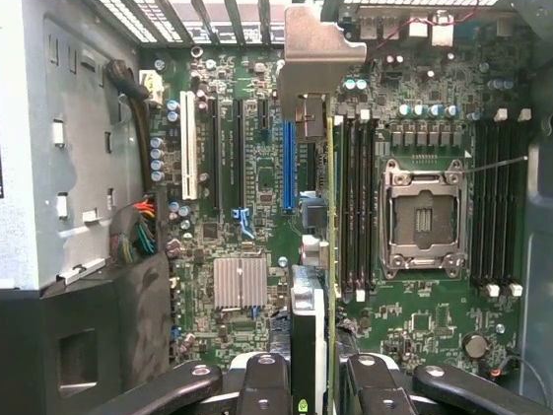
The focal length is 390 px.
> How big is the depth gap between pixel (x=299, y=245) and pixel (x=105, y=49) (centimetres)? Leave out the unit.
6.9
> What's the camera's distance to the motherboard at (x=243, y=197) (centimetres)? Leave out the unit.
32.9
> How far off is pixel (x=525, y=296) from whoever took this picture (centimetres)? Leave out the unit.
32.9
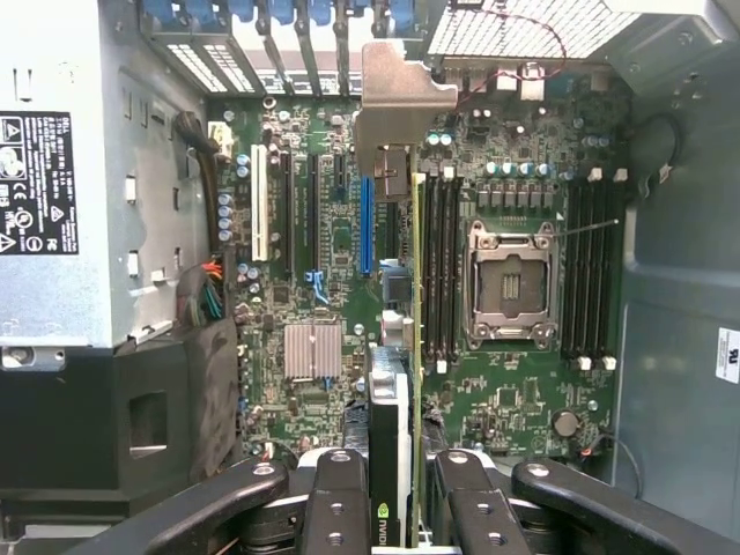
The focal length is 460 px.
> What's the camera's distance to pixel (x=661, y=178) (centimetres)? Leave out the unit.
32.1
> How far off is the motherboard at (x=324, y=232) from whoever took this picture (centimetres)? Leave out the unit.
35.7
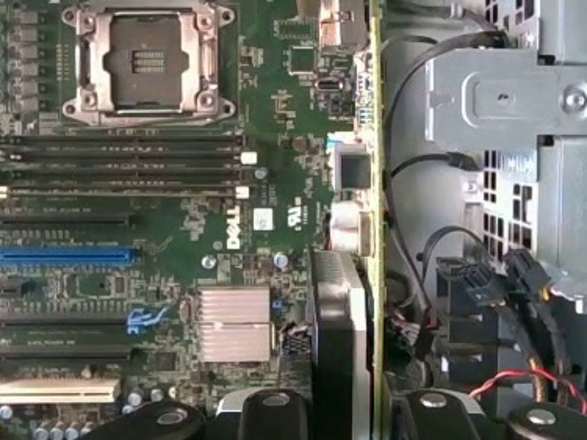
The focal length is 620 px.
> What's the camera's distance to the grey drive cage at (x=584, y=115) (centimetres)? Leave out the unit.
29.2
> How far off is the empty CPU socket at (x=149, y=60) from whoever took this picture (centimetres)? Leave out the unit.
36.5
